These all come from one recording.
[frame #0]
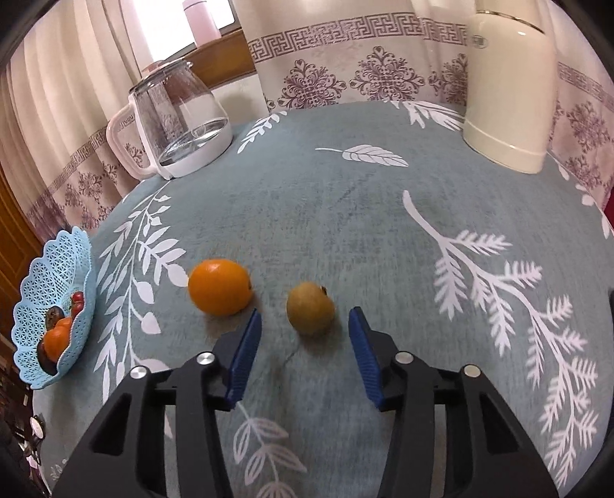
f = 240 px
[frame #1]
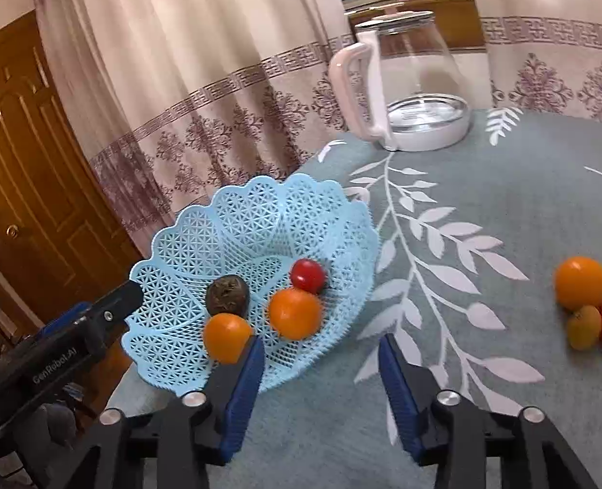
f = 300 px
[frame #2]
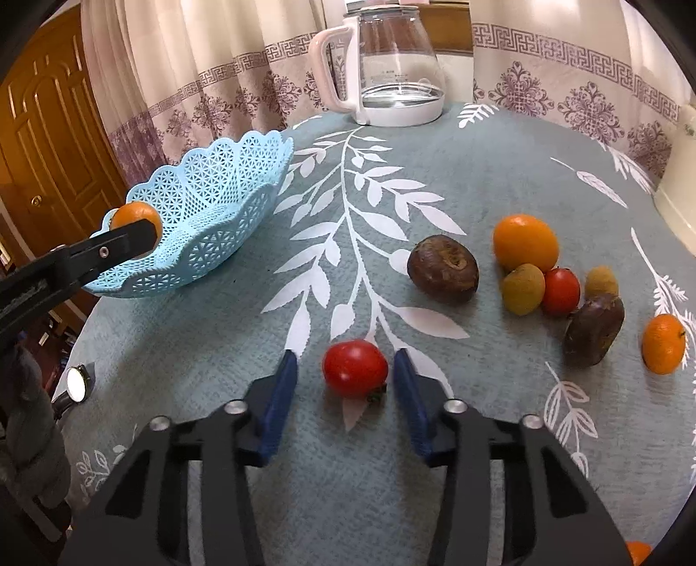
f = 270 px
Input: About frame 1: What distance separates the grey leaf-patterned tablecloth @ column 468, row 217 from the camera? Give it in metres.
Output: 0.237
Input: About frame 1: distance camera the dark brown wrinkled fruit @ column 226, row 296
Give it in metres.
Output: 0.229
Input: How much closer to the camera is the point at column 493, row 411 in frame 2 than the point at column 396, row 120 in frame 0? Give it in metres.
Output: 0.178
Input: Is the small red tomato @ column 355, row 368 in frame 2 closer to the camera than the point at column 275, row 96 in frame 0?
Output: Yes
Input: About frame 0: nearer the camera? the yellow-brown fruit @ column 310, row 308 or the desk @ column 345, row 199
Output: yellow-brown fruit
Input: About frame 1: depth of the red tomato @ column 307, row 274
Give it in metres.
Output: 0.225
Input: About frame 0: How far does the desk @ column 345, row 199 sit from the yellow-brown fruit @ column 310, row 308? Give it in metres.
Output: 0.108
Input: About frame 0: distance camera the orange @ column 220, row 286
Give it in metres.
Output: 0.132
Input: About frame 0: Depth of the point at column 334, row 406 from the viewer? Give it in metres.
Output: 0.099
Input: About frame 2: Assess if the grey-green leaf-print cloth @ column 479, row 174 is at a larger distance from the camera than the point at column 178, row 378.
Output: Yes
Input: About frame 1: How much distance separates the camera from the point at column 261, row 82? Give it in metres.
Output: 0.652
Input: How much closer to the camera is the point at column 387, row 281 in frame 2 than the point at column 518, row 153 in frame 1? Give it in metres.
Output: 0.121
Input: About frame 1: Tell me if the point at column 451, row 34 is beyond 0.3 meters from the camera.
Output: Yes
